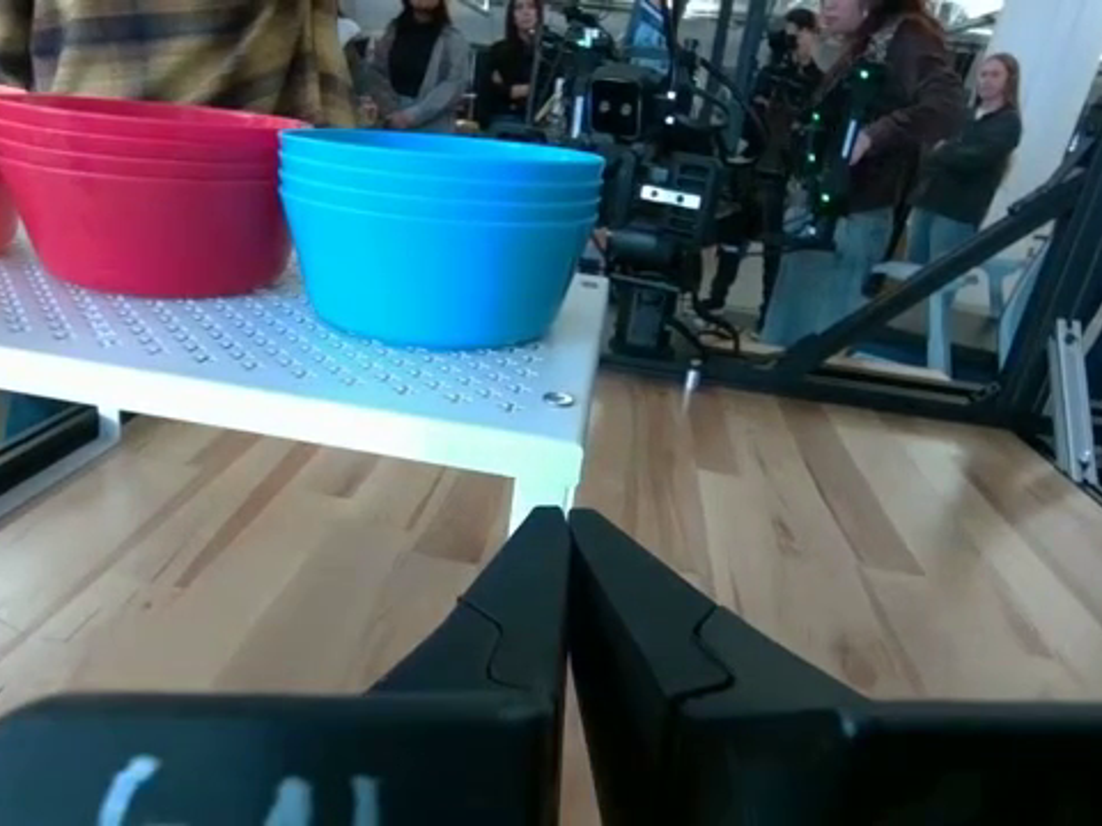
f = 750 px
is the blue bowl at 444,285 over 2 centimeters wide
Answer yes or no. Answer: Yes
Determine the length of the blue bowl at 444,285. (Unit: centimetres) No need to be exact. Answer in a sentence. Answer: Based on the photo, the length of the blue bowl at 444,285 is estimated at 10 centimeters.
Distance of the red bowl at 138,237 from the lens (centimetres)? No need to be exact. Answer in a sentence. Answer: From where the picture was taken, the red bowl at 138,237 is about 28 centimeters away.
What's the camera's distance to the blue bowl at 444,285 (centimetres)? No need to be exact. Answer in a sentence. Answer: In camera coordinates, the blue bowl at 444,285 has a depth of 26 centimeters.
